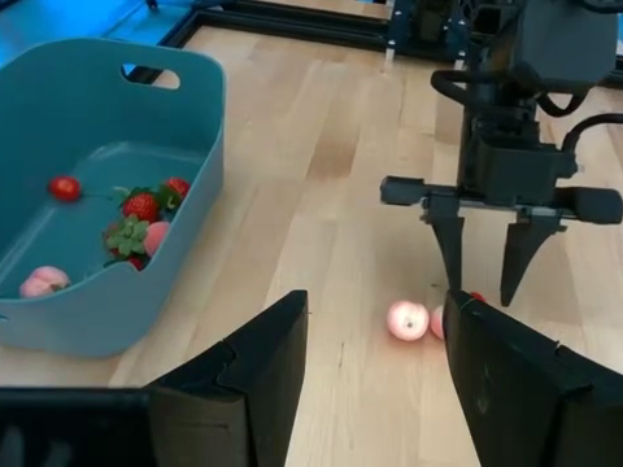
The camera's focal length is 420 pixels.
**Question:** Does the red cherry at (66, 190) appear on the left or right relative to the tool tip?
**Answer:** left

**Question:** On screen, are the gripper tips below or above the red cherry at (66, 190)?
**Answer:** below

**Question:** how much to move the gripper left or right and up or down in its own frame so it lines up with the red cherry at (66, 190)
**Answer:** left: 277 mm / down: 39 mm

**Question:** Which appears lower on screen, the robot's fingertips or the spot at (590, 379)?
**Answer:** the spot at (590, 379)

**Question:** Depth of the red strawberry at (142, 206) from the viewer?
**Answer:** 386 mm

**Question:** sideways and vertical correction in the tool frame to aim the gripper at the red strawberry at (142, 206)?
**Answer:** left: 194 mm / down: 50 mm

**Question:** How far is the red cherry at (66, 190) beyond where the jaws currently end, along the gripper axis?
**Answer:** 300 mm

